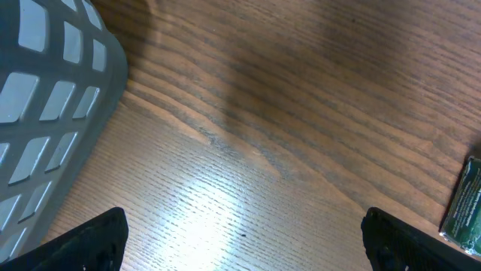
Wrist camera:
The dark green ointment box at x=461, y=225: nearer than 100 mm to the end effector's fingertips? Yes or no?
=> No.
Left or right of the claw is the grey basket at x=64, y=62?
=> Left.
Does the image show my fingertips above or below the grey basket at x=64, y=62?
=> Below.
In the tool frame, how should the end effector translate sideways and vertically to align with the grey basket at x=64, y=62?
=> Left 0.088 m, up 0.052 m.
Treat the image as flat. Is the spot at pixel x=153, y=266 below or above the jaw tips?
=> Below.
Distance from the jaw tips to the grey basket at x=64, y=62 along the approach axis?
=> Around 0.053 m.
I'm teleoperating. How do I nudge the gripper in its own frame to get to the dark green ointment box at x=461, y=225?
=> Right 0.156 m, down 0.060 m, forward 0.056 m.
